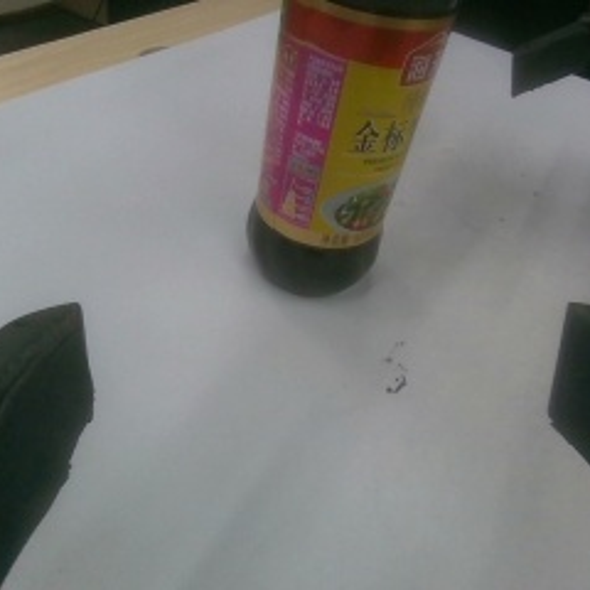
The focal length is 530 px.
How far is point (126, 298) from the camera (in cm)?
24.6
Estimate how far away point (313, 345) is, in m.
0.241
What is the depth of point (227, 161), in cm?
33.2
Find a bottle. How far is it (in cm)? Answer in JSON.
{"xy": [360, 45], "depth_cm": 17.1}
